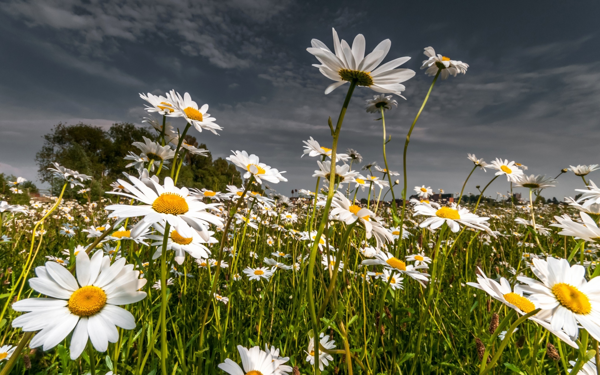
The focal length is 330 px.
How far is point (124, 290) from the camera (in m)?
0.116
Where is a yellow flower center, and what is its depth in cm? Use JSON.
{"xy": [571, 298], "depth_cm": 12.7}
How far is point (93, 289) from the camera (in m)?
0.117
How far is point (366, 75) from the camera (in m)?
0.132
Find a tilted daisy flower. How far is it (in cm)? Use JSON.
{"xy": [80, 303], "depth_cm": 11.3}
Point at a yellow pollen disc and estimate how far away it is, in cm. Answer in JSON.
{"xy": [87, 300], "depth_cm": 11.4}
